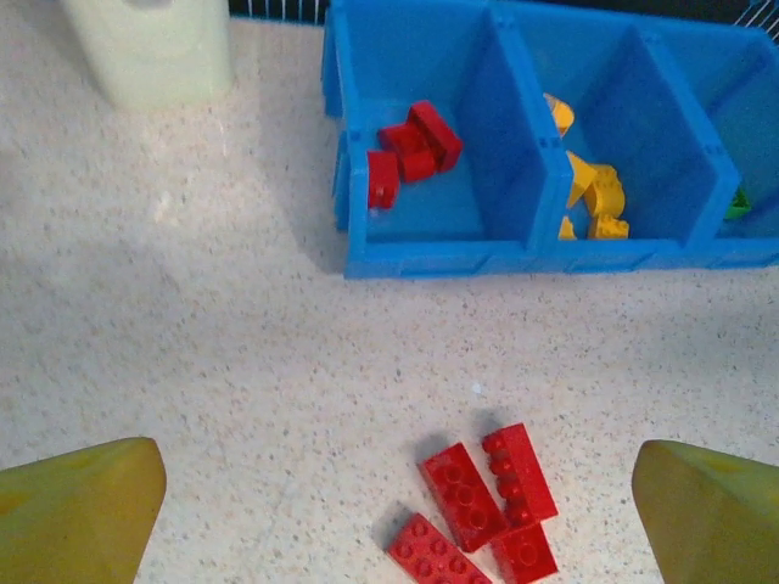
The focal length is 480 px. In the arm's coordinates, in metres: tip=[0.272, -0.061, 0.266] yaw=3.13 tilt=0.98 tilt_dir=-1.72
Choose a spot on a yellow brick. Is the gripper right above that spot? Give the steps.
Yellow brick: pixel (604, 228)
Going straight down, the gripper lands at: (315, 521)
Gap right in the picture ≈ 0.245 m
Gap up in the picture ≈ 0.253 m
Picture right, in the arm's axes = (cos(yaw), sin(yaw)) = (cos(3.13), sin(3.13)) = (-1.000, 0.012)
Picture up, in the arm's axes = (-sin(yaw), cos(yaw)) = (-0.012, -1.000)
Move = gap right * picture right + gap up * picture up = 0.245 * (-1.000, 0.012) + 0.253 * (-0.012, -1.000) = (-0.248, -0.250) m
Goal = tip + move = (0.272, -0.061) + (-0.248, -0.250) = (0.024, -0.311) m
Distance to move = sqrt((-0.248)^2 + (-0.250)^2) = 0.352 m
Lined up (within 0.02 m)? 0.352 >= 0.02, so no
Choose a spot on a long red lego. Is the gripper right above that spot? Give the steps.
Long red lego: pixel (523, 487)
Going straight down, the gripper lands at: (315, 521)
Gap right in the picture ≈ 0.136 m
Gap up in the picture ≈ 0.023 m
Picture right, in the arm's axes = (cos(yaw), sin(yaw)) = (cos(3.13), sin(3.13)) = (-1.000, 0.012)
Picture up, in the arm's axes = (-sin(yaw), cos(yaw)) = (-0.012, -1.000)
Move = gap right * picture right + gap up * picture up = 0.136 * (-1.000, 0.012) + 0.023 * (-0.012, -1.000) = (-0.136, -0.021) m
Goal = tip + move = (0.272, -0.061) + (-0.136, -0.021) = (0.136, -0.082) m
Distance to move = sqrt((-0.136)^2 + (-0.021)^2) = 0.138 m
Lined up (within 0.02 m)? 0.138 >= 0.02, so no
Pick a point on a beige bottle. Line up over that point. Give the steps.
Beige bottle: pixel (158, 54)
Going straight down, the gripper lands at: (315, 521)
Gap right in the picture ≈ -0.165 m
Gap up in the picture ≈ 0.343 m
Picture right, in the arm's axes = (cos(yaw), sin(yaw)) = (cos(3.13), sin(3.13)) = (-1.000, 0.012)
Picture up, in the arm's axes = (-sin(yaw), cos(yaw)) = (-0.012, -1.000)
Move = gap right * picture right + gap up * picture up = -0.165 * (-1.000, 0.012) + 0.343 * (-0.012, -1.000) = (0.161, -0.345) m
Goal = tip + move = (0.272, -0.061) + (0.161, -0.345) = (0.433, -0.406) m
Distance to move = sqrt(0.161^2 + (-0.345)^2) = 0.381 m
Lined up already (within 0.02 m)? 0.381 >= 0.02, so no
